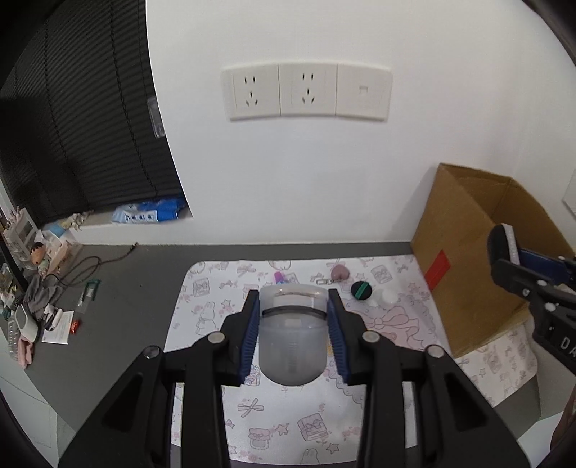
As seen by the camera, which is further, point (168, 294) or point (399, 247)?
point (399, 247)

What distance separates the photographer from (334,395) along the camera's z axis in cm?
26.8

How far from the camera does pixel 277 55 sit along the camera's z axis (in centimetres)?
23.2

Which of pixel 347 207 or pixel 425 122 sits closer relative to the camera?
pixel 425 122

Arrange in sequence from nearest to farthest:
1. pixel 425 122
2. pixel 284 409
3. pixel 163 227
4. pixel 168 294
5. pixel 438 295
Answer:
pixel 284 409, pixel 425 122, pixel 438 295, pixel 168 294, pixel 163 227

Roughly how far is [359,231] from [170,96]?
0.457m

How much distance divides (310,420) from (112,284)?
53.4cm

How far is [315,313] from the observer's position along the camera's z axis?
112 mm

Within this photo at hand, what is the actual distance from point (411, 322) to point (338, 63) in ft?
1.452

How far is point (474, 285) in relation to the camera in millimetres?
246

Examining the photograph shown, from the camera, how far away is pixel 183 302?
392mm

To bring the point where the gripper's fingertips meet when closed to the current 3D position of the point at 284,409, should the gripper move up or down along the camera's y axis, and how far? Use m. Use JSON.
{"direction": "down", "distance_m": 0.220}

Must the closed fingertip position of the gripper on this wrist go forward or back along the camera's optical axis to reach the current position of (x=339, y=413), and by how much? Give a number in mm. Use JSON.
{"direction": "forward", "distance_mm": 116}

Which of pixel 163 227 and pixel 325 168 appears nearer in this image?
pixel 325 168

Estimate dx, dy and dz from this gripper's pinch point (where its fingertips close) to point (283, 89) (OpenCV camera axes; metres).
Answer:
(-0.014, -0.249, 0.138)

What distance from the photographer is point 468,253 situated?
0.869 ft

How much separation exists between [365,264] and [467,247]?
8.68 inches

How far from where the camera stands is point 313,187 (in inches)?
15.57

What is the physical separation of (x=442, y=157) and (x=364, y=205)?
19.1 cm

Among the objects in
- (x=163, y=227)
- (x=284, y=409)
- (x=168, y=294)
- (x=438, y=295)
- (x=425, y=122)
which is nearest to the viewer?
(x=284, y=409)

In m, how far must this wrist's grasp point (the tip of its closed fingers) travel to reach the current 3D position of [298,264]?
0.326

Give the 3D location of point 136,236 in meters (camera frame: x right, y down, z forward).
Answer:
(-0.422, -0.005, 0.485)

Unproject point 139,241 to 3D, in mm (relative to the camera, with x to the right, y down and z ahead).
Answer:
(-421, 8, 498)

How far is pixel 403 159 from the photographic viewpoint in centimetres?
34.5

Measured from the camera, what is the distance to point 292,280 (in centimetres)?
42.7

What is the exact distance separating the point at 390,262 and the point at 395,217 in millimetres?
96

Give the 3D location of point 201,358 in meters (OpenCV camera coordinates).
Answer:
(-0.031, 0.041, 0.063)
